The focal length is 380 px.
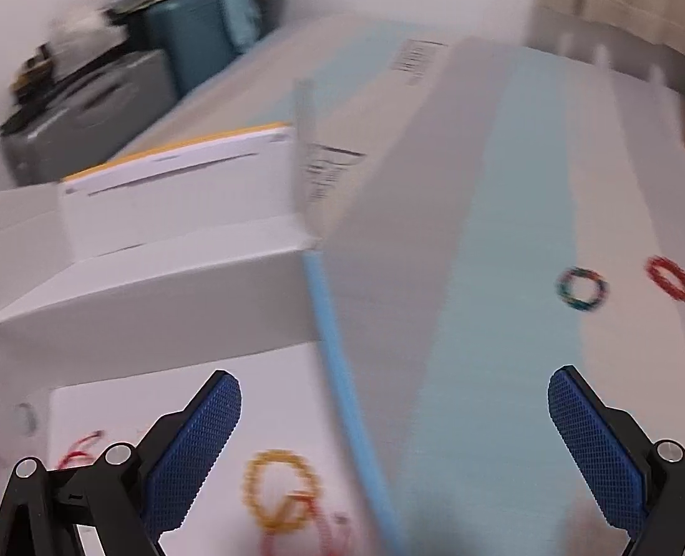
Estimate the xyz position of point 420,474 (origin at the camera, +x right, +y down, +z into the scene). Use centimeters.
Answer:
(5.8, 15.7, 27.2)

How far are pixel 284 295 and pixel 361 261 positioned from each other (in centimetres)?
14.6

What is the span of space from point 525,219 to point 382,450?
1.150 ft

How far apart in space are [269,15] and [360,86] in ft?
2.347

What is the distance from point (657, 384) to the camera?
0.282m

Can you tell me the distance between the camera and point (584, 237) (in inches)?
17.18

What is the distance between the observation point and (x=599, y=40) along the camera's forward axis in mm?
798

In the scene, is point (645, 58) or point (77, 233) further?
point (645, 58)

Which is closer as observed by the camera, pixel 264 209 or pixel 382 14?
pixel 264 209

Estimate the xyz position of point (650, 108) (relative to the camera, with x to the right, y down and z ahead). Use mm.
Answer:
(786, -448, 686)

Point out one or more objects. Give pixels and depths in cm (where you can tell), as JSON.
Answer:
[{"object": "yellow bead bracelet", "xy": [279, 491]}, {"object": "white box", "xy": [147, 292], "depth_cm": 26.9}]

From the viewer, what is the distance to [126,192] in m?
0.446

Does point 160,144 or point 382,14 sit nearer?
point 160,144

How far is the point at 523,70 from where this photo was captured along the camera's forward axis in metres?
0.809

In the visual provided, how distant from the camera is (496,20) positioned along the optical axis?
900 millimetres

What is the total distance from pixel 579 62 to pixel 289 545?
1.281 meters

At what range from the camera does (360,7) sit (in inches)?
40.35

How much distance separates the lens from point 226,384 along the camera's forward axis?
0.360 ft
